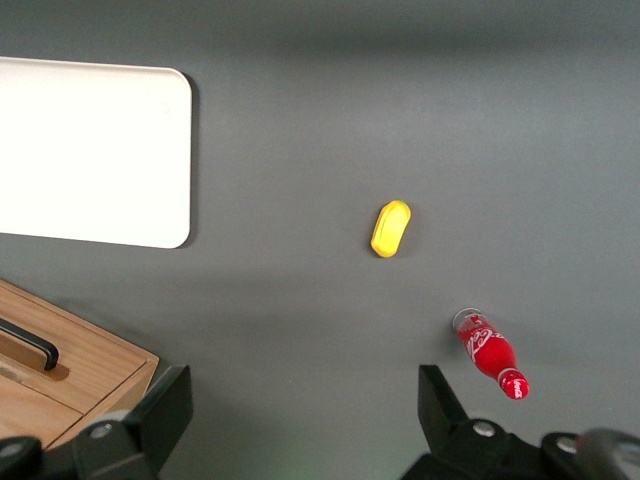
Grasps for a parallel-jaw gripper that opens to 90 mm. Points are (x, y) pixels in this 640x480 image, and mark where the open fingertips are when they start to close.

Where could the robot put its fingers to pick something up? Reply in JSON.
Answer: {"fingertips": [[489, 384], [522, 362]]}

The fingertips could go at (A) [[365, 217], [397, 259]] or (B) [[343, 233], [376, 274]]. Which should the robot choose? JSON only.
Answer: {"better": "A", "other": "misses"}

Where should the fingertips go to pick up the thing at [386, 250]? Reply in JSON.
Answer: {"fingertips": [[369, 219], [406, 233]]}

